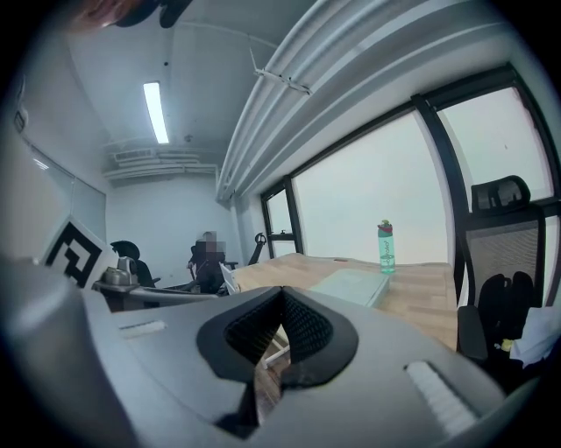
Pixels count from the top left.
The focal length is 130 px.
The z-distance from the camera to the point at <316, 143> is 4 ft.
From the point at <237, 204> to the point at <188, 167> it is 5 ft.
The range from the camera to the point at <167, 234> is 8 ft.
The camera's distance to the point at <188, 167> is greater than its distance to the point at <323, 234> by 3 ft.
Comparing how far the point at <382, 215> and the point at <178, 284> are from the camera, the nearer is the point at <382, 215>.
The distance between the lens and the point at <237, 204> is 10 ft.
